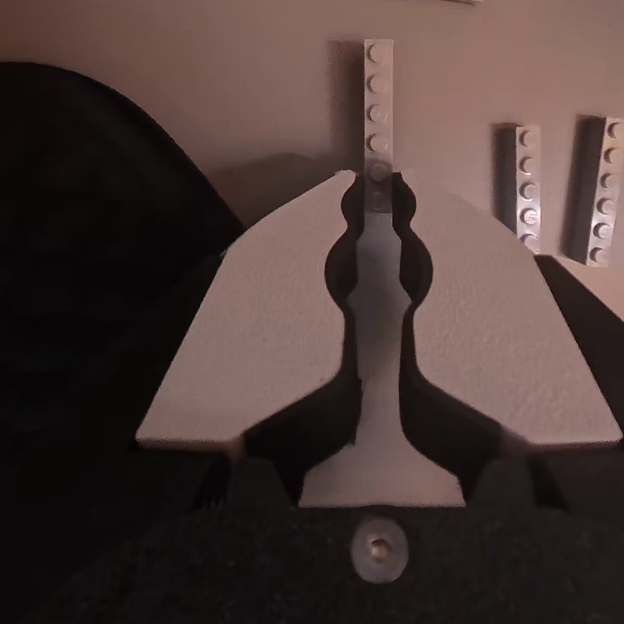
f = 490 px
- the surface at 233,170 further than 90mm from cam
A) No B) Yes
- B
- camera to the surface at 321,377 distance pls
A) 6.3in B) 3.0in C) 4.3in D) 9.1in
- B
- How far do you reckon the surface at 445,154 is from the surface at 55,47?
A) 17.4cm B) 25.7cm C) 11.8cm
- C
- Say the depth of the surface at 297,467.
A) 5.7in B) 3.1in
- B
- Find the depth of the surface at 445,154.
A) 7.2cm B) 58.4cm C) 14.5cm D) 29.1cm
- C
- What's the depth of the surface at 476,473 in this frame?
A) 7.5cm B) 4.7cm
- A
